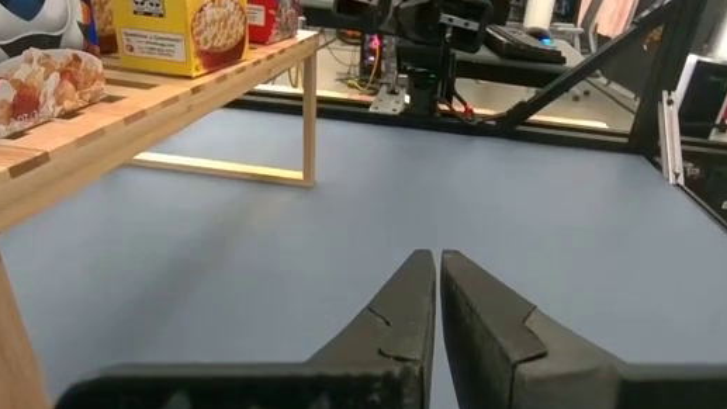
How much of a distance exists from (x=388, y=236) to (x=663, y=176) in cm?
45.7

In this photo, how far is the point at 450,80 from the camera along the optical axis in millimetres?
715

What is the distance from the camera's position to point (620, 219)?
50.6 centimetres

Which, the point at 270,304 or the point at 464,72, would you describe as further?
the point at 464,72

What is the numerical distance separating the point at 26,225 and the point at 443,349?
392 millimetres

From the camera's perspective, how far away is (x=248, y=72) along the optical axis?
0.304m

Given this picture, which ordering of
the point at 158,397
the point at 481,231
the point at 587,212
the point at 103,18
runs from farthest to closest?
the point at 587,212
the point at 481,231
the point at 103,18
the point at 158,397

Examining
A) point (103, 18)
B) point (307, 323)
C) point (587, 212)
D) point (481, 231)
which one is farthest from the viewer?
point (587, 212)

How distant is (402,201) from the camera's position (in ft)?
1.686

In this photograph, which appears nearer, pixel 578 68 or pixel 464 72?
pixel 578 68

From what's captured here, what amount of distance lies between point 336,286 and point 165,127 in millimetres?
206

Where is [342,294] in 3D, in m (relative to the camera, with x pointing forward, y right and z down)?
(0.376, -0.016, 0.073)

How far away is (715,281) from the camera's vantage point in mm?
408

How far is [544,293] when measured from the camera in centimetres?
38.4

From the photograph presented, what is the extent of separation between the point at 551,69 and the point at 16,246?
1025 millimetres

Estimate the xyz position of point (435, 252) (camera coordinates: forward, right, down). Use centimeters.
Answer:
(42.9, 6.9, 4.5)

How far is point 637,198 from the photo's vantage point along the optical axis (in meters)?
0.559

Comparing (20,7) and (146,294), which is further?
(146,294)

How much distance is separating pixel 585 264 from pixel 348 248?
227mm

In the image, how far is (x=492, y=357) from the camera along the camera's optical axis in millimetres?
64

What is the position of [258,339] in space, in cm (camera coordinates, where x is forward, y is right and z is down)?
(33.2, -7.4, 9.6)

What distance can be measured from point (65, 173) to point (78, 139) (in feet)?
0.042

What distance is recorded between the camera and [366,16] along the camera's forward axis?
0.557 m
